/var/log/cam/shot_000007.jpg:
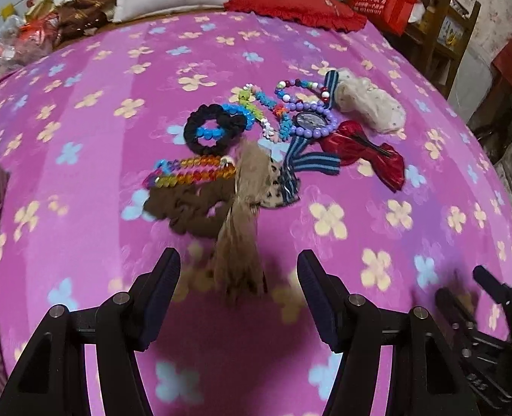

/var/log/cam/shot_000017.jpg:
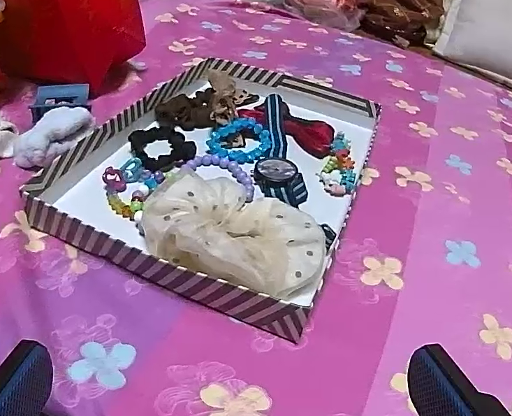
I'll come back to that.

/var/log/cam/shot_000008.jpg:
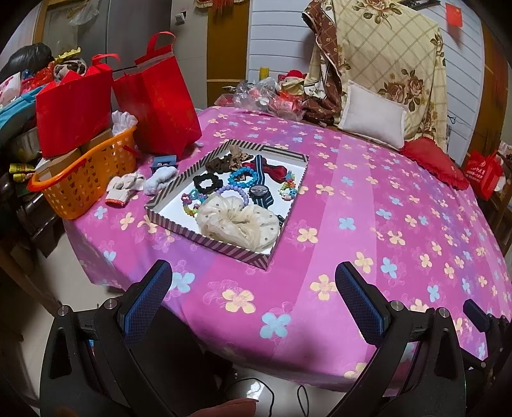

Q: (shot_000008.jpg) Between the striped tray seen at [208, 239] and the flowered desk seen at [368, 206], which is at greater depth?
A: The flowered desk.
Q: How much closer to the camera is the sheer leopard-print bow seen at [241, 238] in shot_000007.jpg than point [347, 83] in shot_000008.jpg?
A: 76.9 centimeters.
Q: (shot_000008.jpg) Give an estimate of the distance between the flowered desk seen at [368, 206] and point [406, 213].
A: 11.8 centimeters.
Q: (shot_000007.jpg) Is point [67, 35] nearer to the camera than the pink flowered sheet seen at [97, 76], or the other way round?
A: The pink flowered sheet seen at [97, 76].
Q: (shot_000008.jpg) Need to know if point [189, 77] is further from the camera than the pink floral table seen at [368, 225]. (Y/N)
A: Y.
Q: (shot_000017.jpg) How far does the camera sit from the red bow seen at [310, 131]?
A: 44.1 centimeters.
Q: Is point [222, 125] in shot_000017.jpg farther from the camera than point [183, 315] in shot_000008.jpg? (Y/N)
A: Y.
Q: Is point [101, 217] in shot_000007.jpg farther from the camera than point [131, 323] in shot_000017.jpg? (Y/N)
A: N.
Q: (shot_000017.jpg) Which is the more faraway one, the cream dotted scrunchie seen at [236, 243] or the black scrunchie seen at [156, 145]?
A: The black scrunchie.
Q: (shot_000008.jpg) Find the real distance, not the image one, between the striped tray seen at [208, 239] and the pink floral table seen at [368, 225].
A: 30.1 centimeters.
